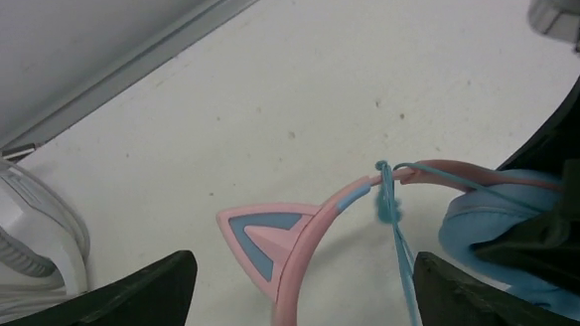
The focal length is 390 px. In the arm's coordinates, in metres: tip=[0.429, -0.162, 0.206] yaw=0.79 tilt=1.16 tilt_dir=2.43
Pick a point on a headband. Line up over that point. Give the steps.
Headband: pixel (285, 321)
Going straight down, the gripper lands at: (349, 290)
Offset right in the picture ≈ -0.015 m
Offset up in the picture ≈ -0.025 m
Picture right, in the arm's axes = (cos(yaw), sin(yaw)) = (cos(0.79), sin(0.79)) = (0.704, 0.710)
Picture up, in the arm's axes = (-sin(yaw), cos(yaw)) = (-0.710, 0.704)
Move = offset right × picture right + offset up × picture up = -0.015 × (0.704, 0.710) + (-0.025) × (-0.710, 0.704) = (0.007, -0.028) m
Target = tip + move = (0.429, -0.162) + (0.007, -0.028) = (0.436, -0.190) m
Length of the move = √(0.007² + (-0.028)²) = 0.029 m
Lined up to begin with (within 0.02 m)? 0.029 ≥ 0.02, so no
